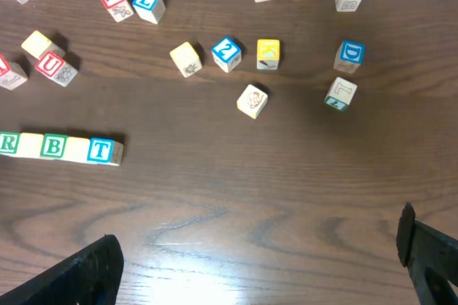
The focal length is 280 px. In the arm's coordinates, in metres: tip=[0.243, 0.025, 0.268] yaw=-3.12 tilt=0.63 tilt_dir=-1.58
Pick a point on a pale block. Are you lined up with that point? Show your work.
Pale block: at (252, 101)
Going straight down, the gripper lands at: (250, 219)
Offset right in the image ≈ 0.001 m
Offset up in the image ≈ 0.153 m
Image right, in the arm's axes = (cos(yaw), sin(yaw)) = (cos(-3.12), sin(-3.12)) = (-1.000, -0.022)
Image up, in the arm's axes = (-sin(yaw), cos(yaw)) = (0.022, -1.000)
Move = offset right × image right + offset up × image up = 0.001 × (-1.000, -0.022) + 0.153 × (0.022, -1.000) = (0.002, -0.153) m
New position = tip + move = (0.243, 0.025) + (0.002, -0.153) = (0.245, -0.128) m
Length of the move = √(0.002² + (-0.153)²) = 0.153 m
Lined up (within 0.02 m)? 0.153 ≥ 0.02, so no
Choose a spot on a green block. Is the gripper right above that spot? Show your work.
Green block: at (52, 151)
Going straight down, the gripper lands at: (250, 219)
Offset right in the image ≈ -0.253 m
Offset up in the image ≈ 0.084 m
Image right, in the arm's axes = (cos(yaw), sin(yaw)) = (cos(-3.12), sin(-3.12)) = (-1.000, -0.022)
Image up, in the arm's axes = (-sin(yaw), cos(yaw)) = (0.022, -1.000)
Move = offset right × image right + offset up × image up = -0.253 × (-1.000, -0.022) + 0.084 × (0.022, -1.000) = (0.255, -0.078) m
New position = tip + move = (0.243, 0.025) + (0.255, -0.078) = (0.498, -0.053) m
Length of the move = √(0.255² + (-0.078)²) = 0.267 m
Lined up (within 0.02 m)? 0.267 ≥ 0.02, so no
